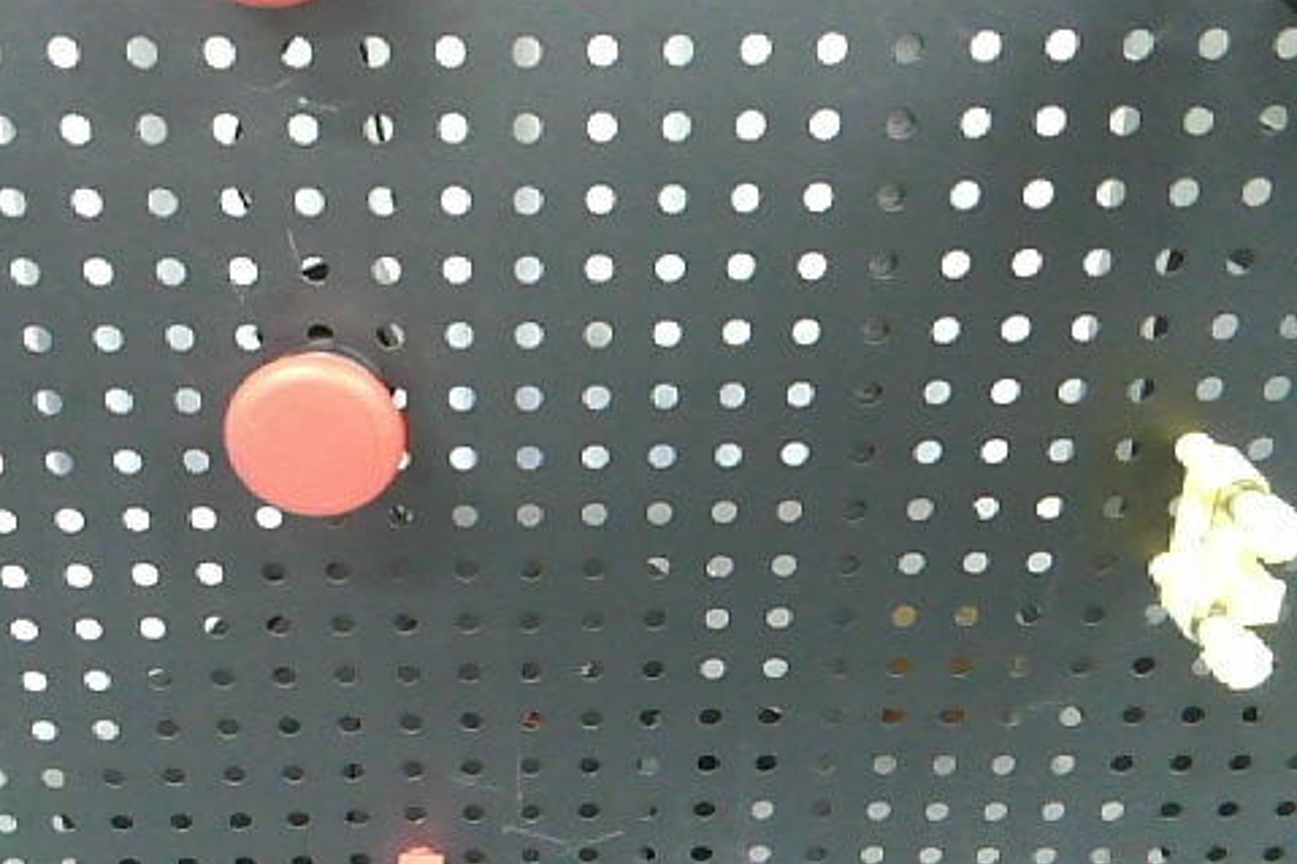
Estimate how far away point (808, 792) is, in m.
0.364
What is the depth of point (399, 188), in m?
0.287
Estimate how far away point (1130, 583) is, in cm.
33.7
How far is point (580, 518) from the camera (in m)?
0.324
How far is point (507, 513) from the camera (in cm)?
32.3
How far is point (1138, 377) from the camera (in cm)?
31.1
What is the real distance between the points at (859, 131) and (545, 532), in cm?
11.8
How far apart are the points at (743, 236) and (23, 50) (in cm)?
15.6
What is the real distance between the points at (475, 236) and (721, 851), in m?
0.189
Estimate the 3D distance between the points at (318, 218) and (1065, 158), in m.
0.162
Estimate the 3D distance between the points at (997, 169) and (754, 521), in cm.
9.8
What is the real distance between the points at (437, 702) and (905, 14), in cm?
20.0
